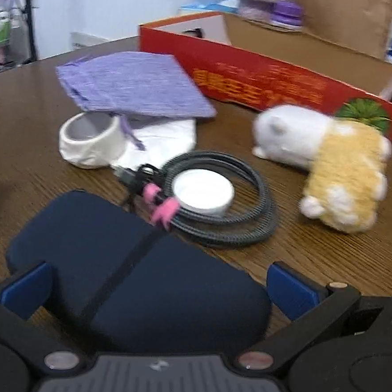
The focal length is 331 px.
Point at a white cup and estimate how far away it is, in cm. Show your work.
Position in the image: (93, 141)
Edge pixels: (58, 139), (133, 143)
Size in the image = √((133 - 58)² + (143 - 139)²) = 75 px
Real size ≈ 6.1 cm
Distance = focal length × real size / size in the image = 331 × 6.1 / 75 = 26.9 cm
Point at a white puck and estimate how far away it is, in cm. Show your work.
Position in the image: (204, 194)
Edge pixels: (172, 182), (231, 199)
Size in the image = √((231 - 172)² + (199 - 182)²) = 61 px
Real size ≈ 4.3 cm
Distance = focal length × real size / size in the image = 331 × 4.3 / 61 = 23.3 cm
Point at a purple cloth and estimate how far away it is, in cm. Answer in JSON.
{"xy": [133, 85], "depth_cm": 31.0}
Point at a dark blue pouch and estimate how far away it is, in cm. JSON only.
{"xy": [124, 265], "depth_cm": 13.1}
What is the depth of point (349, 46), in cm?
51.0
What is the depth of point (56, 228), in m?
0.146
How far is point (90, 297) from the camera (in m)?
0.121
